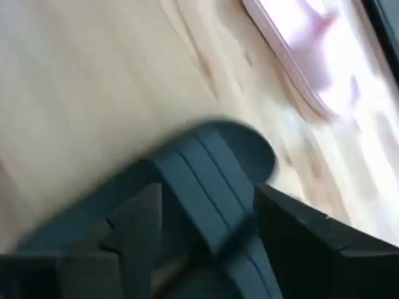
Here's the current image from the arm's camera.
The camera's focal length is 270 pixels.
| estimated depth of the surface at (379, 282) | 4.7 centimetres |
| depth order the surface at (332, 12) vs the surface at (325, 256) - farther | the surface at (332, 12) |
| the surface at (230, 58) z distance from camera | 35.7 centimetres |
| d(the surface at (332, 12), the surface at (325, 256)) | 50.1 centimetres |
